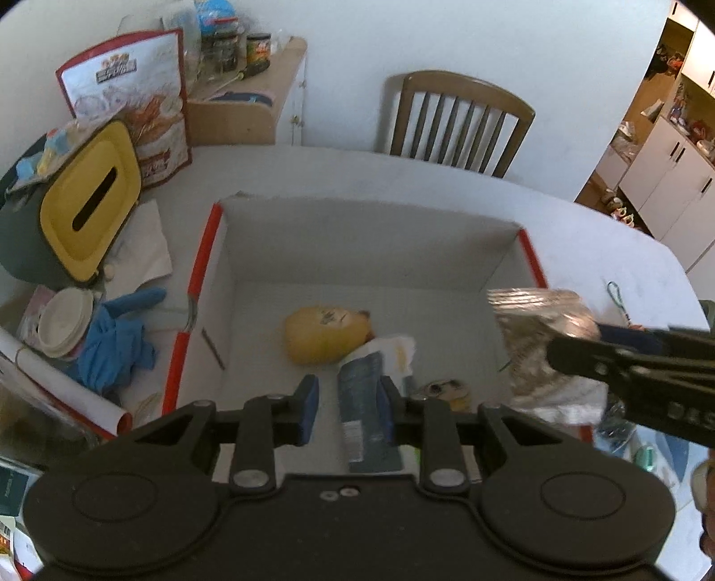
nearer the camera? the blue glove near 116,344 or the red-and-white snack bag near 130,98 blue glove
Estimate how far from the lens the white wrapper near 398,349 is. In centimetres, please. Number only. 24.2
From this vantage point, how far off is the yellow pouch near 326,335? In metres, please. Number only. 0.267
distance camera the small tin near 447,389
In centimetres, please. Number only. 25.3
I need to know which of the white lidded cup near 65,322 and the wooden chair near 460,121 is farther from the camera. wooden chair
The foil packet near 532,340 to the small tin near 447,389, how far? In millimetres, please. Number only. 110
